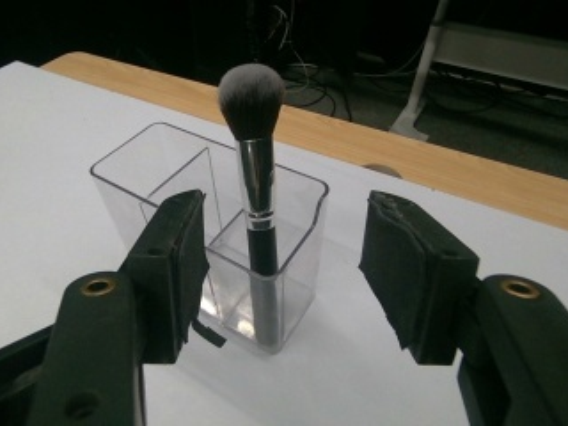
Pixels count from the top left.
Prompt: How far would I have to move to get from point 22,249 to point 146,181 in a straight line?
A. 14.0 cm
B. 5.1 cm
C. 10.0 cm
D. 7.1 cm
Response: A. 14.0 cm

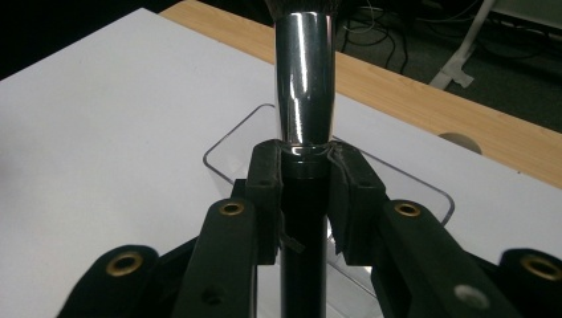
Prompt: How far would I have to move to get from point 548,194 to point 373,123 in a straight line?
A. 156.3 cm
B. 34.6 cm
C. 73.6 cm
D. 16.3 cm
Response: D. 16.3 cm

